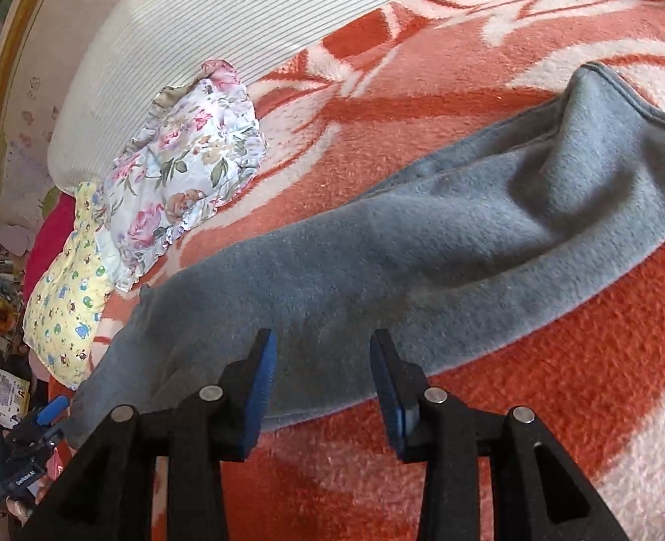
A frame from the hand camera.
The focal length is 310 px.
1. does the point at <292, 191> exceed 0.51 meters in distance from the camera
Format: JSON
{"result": false}
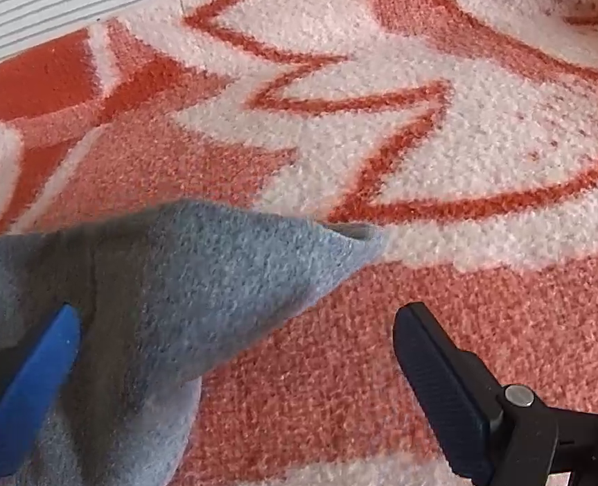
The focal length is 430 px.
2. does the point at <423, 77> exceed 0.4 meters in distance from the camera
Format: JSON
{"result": false}
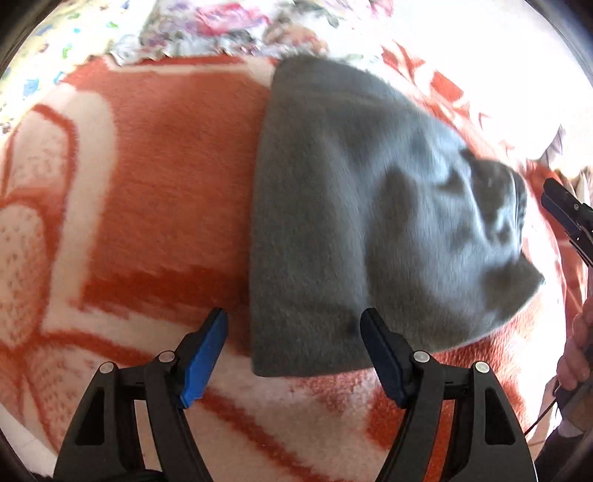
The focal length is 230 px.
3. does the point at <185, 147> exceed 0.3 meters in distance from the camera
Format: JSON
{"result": false}
